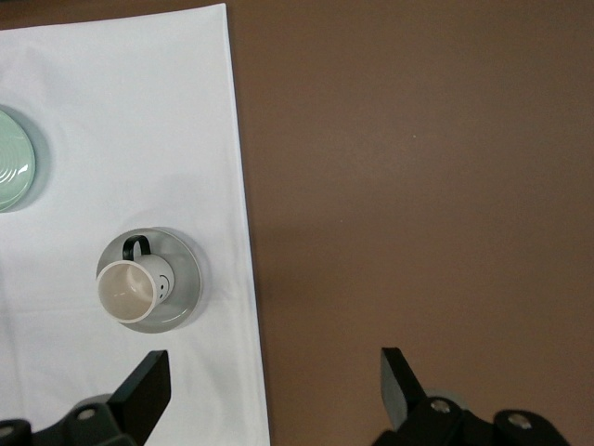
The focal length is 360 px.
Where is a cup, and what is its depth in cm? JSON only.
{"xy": [133, 285], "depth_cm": 58.4}
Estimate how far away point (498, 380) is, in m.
0.59
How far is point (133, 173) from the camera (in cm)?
60.4
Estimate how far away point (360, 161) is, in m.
0.58
